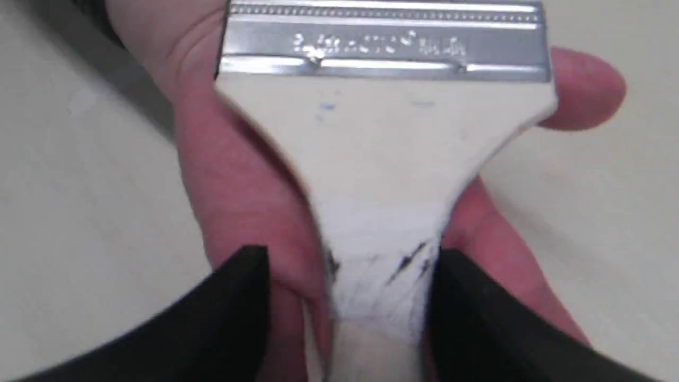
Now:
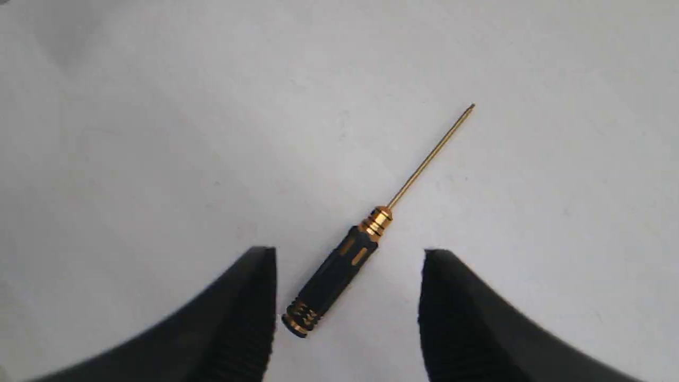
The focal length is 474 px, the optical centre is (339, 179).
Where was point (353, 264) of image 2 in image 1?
out of view
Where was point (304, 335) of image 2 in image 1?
out of view
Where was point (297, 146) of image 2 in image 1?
out of view
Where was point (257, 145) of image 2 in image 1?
out of view
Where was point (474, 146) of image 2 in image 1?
out of view
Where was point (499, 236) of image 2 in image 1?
out of view
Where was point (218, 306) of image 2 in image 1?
on the gripper
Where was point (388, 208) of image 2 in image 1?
out of view
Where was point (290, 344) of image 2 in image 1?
out of view
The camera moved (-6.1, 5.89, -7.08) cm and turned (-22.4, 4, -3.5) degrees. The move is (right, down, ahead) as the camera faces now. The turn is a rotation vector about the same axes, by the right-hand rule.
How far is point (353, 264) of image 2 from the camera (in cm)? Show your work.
In image 1: out of view, so can't triangulate
Depth by eye ≈ 26.5 cm
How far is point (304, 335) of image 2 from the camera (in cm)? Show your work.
In image 1: out of view, so can't triangulate
Depth by eye ≈ 26.4 cm
